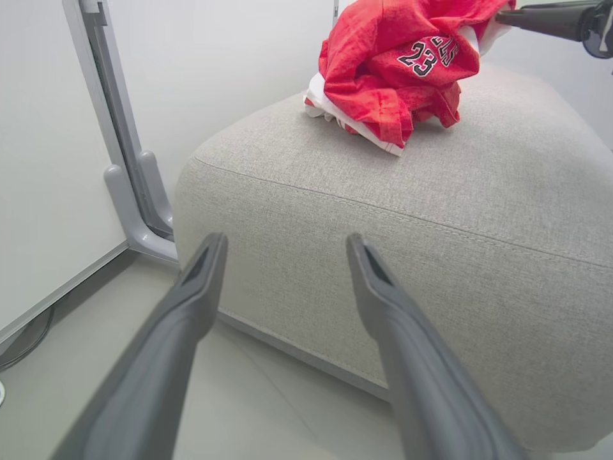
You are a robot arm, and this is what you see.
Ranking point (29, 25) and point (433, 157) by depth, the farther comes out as point (29, 25).
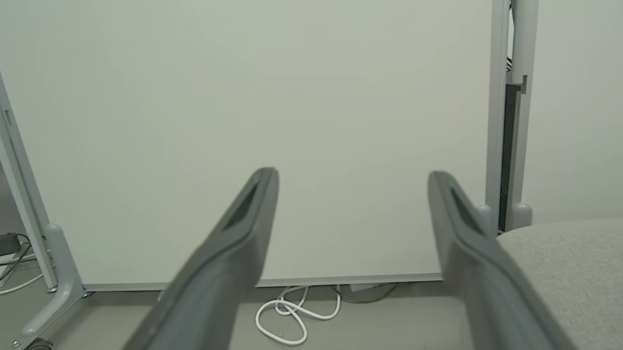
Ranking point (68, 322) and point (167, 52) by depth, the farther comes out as point (68, 322).
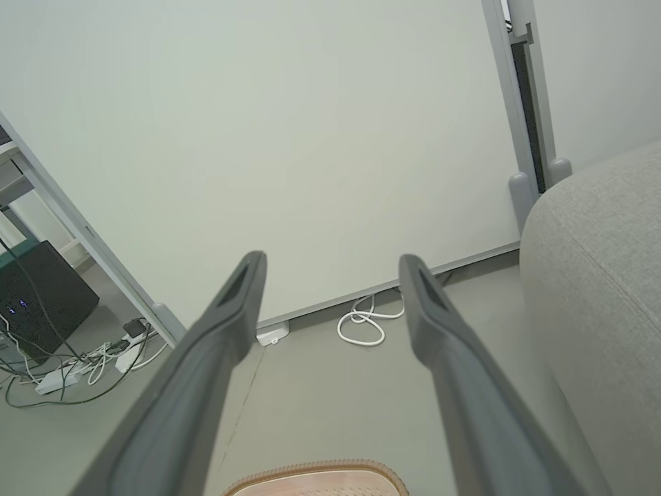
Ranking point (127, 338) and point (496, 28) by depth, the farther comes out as point (127, 338).
